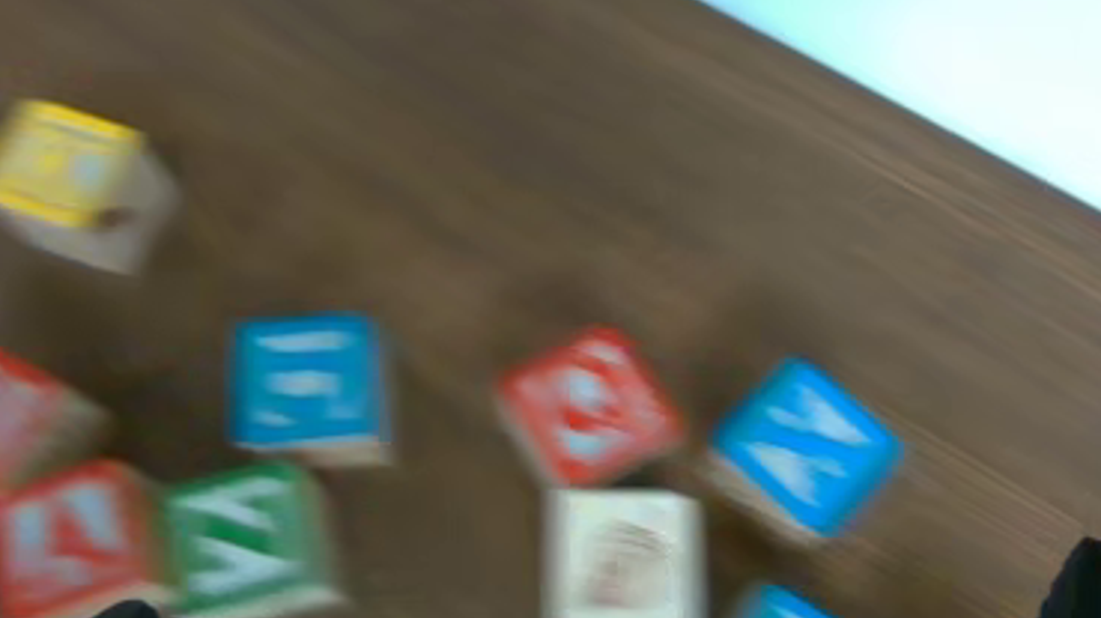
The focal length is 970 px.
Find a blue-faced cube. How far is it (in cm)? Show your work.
Pixel: (804, 458)
Edges: (745, 405), (858, 506)
Size in pixels = √((858 - 745)² + (506 - 405)²) = 152 px
Physical size ≈ 3.4 cm
Distance = focal length · physical size / size in pixels = 970 · 3.4 / 152 = 21.7 cm
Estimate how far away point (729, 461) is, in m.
0.224
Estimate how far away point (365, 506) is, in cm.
24.7
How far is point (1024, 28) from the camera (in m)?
0.296
